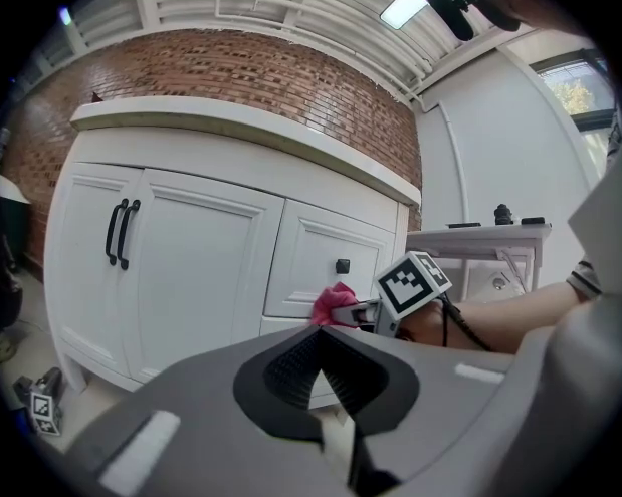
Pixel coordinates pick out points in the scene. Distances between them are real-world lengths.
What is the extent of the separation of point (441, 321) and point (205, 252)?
368 mm

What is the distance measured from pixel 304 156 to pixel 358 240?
0.211 m

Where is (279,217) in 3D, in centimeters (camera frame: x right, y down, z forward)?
(-5.6, -5.7, 27.0)

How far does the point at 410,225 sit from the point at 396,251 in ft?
2.924

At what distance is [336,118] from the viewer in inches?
32.47

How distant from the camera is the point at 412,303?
0.507 ft

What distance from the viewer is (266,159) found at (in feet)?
0.856

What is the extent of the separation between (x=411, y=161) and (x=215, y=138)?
4.842ft

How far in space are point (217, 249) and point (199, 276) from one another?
5.6 centimetres

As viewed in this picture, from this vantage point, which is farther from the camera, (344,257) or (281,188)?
(344,257)

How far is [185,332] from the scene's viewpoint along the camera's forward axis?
204 mm

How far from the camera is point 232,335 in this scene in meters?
0.235

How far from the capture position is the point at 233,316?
0.780 ft

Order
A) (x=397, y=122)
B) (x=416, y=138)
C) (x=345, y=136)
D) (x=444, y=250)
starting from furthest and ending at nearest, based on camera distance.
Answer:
(x=416, y=138) > (x=397, y=122) > (x=345, y=136) > (x=444, y=250)

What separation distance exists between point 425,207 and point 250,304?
1440 millimetres

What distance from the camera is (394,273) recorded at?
181 millimetres

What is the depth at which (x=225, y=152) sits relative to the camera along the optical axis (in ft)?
0.769

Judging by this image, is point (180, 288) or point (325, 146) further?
point (325, 146)

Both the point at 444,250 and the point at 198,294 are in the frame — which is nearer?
the point at 198,294

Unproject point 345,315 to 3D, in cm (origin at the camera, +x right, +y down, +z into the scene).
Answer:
(5.8, 11.5, 24.2)

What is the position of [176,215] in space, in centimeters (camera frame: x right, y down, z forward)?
(-22.9, -5.7, 20.8)

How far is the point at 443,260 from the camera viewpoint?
865 millimetres

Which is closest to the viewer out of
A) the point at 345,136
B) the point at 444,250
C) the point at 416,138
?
the point at 444,250
